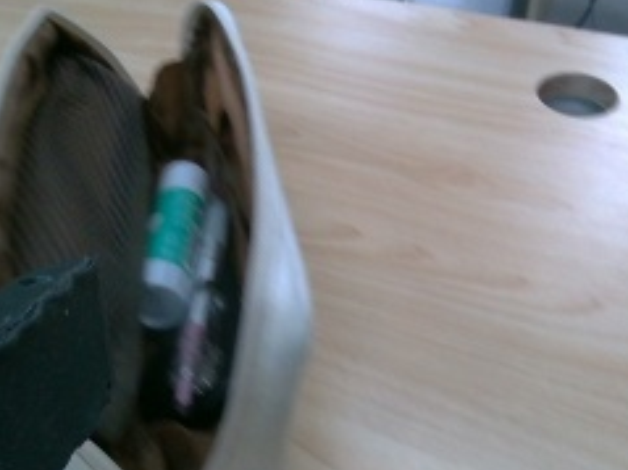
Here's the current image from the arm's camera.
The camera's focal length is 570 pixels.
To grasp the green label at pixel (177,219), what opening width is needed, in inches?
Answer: 0.7 inches
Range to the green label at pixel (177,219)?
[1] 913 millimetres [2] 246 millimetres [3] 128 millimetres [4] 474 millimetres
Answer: [2]
